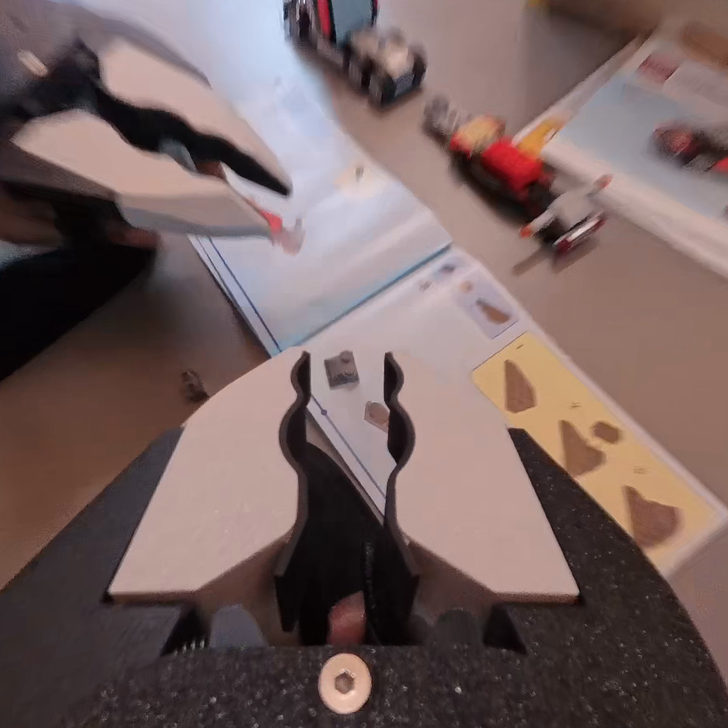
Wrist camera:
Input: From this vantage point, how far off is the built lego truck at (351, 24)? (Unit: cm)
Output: That's 31.9 cm.
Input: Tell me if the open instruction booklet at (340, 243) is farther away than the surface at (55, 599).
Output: yes
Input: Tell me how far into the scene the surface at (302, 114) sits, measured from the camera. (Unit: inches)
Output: Roughly 12.8 in from the viewpoint.
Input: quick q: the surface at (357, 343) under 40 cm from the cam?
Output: yes
